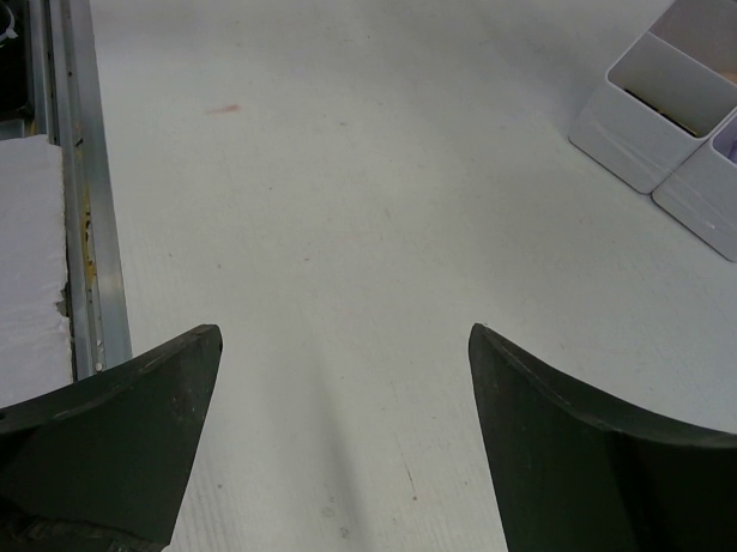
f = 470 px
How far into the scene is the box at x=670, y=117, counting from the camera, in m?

0.406m

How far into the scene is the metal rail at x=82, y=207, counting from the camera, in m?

0.372m

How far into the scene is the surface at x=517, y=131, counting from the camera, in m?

0.447m

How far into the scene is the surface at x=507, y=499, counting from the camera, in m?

0.112m

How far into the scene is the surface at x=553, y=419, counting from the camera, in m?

0.086m

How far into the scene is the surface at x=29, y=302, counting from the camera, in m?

0.324m

